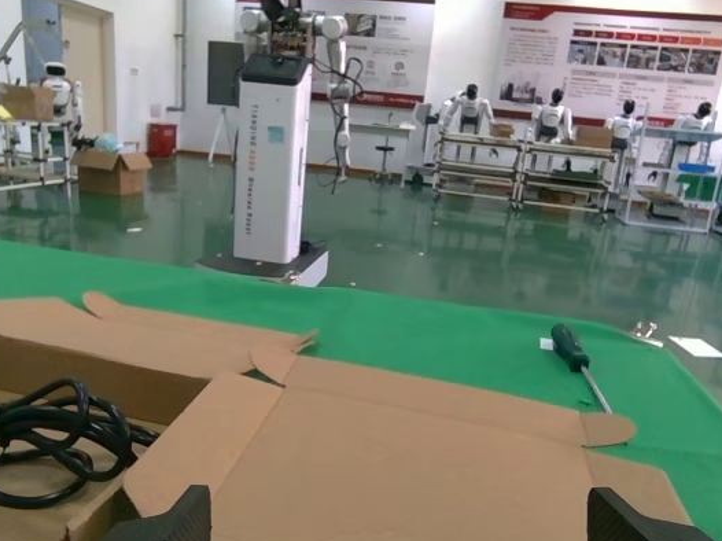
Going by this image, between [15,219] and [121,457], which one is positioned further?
[15,219]

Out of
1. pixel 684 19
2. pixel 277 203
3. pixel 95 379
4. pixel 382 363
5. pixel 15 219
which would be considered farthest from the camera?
pixel 684 19

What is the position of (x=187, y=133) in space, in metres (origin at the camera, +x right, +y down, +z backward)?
(-2.264, -1.778, -6.999)

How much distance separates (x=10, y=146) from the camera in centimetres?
490.8

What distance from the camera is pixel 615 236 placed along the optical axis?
5068mm

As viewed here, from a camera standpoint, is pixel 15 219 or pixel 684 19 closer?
pixel 15 219

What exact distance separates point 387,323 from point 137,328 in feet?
1.036

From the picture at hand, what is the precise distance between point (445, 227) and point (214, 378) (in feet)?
14.936

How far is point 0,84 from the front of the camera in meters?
4.746

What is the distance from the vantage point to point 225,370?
1.583ft

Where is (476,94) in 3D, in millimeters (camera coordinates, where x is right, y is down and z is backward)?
(1305, -1987, -6077)

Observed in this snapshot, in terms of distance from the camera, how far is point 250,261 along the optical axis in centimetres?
261.3

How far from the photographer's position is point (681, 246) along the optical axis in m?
5.013

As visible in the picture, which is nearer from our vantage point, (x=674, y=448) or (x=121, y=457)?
(x=121, y=457)

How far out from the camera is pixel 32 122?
15.264 feet

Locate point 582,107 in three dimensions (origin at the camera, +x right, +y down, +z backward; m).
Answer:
(2.519, -1.850, -6.118)

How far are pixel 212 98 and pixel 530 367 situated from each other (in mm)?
6554

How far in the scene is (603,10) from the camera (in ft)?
19.231

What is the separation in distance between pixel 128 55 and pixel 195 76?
33.36 inches

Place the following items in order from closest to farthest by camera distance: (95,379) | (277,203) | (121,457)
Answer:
(121,457) → (95,379) → (277,203)

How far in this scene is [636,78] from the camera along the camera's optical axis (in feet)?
19.589

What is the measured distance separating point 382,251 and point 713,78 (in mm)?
4509

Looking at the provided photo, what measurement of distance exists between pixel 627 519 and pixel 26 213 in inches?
192.55
